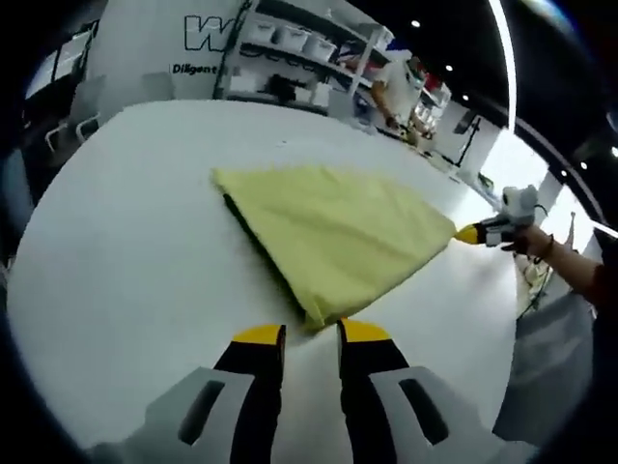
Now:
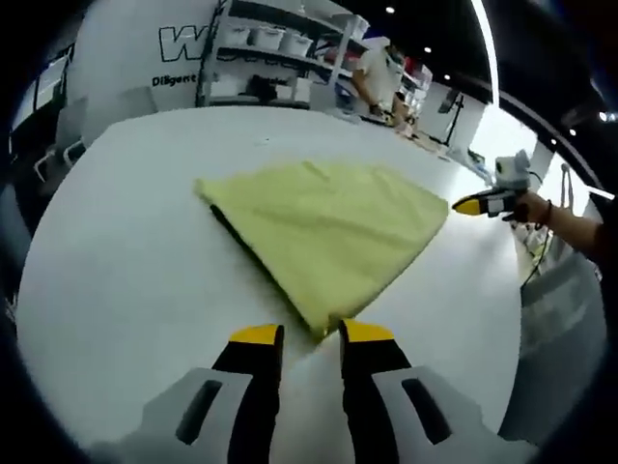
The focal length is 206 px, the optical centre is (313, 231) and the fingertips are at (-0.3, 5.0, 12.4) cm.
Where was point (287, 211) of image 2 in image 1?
[298, 211]
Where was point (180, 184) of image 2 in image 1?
[193, 173]
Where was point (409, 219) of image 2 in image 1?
[415, 235]
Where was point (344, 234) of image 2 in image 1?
[351, 240]
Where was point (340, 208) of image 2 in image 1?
[349, 215]
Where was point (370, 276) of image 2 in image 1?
[371, 284]
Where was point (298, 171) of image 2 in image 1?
[312, 174]
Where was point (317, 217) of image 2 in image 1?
[326, 221]
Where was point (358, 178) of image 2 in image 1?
[370, 189]
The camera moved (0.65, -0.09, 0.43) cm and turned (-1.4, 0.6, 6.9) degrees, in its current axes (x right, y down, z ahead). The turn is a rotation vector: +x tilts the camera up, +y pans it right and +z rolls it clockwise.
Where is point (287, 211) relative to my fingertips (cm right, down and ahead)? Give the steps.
Same point in image 1: (298, 211)
Lens distortion: small
With the camera's turn undone = (298, 211) rotated by (1.4, -0.6, -6.9) degrees = (293, 208)
Shift in x = 293 − 287 = 6 px, too small to triangulate
Estimated depth ≈ 20.7 cm
Right of the camera = (x − centre x) × depth / focal length = (287 − 313) × 20.7 / 206 = -2.6 cm
Down from the camera = (y − centre y) × depth / focal length = (211 − 231) × 20.7 / 206 = -2.0 cm
Offset = (right, down, depth) − fingertips = (-2.6, -2.0, 20.7) − (-0.3, 5.0, 12.4) = (-2.3, -7.0, 8.3) cm
Between the fingers? no
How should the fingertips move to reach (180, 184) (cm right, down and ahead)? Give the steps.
Same point in image 1: (193, 173)
Lens distortion: too large to triangulate
Estimated depth ≈ 21.6 cm
Right of the camera ≈ -16.9 cm
Down from the camera ≈ -6.0 cm
Offset = (right, down, depth) − fingertips = (-16.9, -6.0, 21.6) − (-0.3, 5.0, 12.4) = (-16.6, -11.0, 9.2) cm
Between the fingers? no
